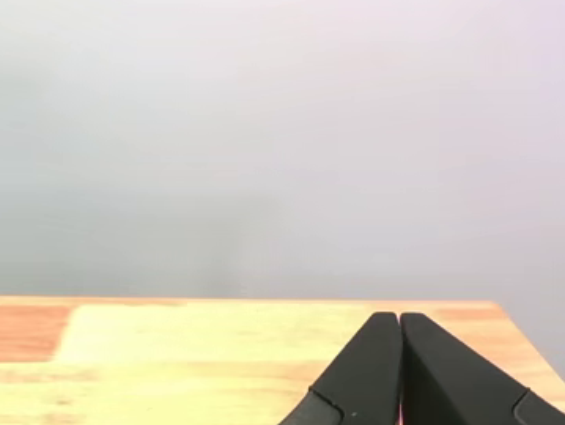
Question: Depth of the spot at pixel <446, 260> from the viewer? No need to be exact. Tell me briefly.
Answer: 1102 mm.

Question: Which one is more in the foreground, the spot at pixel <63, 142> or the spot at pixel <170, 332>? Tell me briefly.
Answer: the spot at pixel <170, 332>

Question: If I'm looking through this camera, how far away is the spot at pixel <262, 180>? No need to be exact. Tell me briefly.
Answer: The camera is 1034 mm from the spot at pixel <262, 180>.

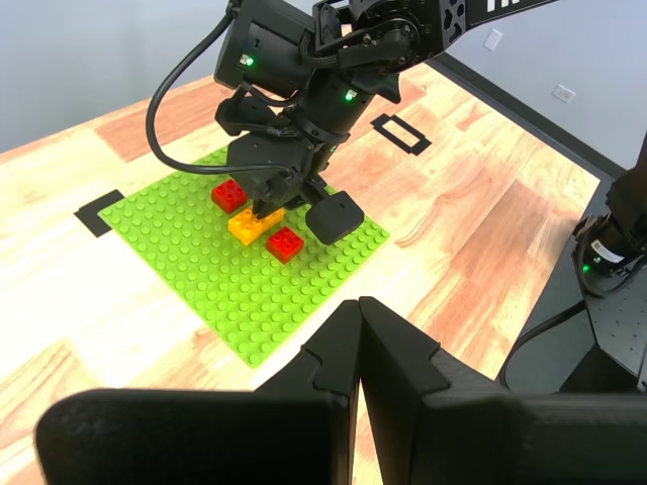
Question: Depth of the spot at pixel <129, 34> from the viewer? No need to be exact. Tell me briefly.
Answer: 1057 mm.

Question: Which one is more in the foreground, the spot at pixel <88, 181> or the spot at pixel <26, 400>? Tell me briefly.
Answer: the spot at pixel <26, 400>

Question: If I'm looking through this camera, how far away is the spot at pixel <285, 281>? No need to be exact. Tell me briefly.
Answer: The camera is 452 mm from the spot at pixel <285, 281>.

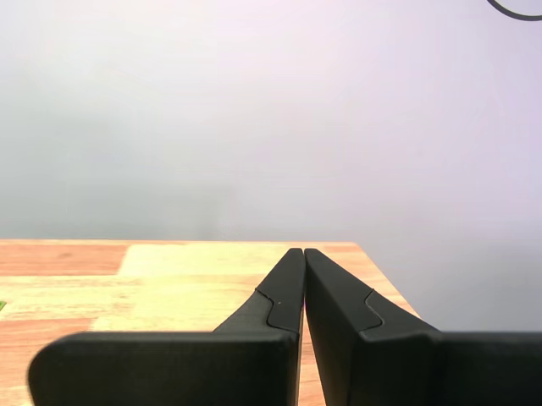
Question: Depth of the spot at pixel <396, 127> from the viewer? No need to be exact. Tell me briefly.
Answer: 1042 mm.

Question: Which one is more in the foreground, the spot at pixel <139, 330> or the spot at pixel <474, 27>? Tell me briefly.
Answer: the spot at pixel <139, 330>

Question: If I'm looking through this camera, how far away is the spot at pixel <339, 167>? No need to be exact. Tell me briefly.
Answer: The camera is 1064 mm from the spot at pixel <339, 167>.

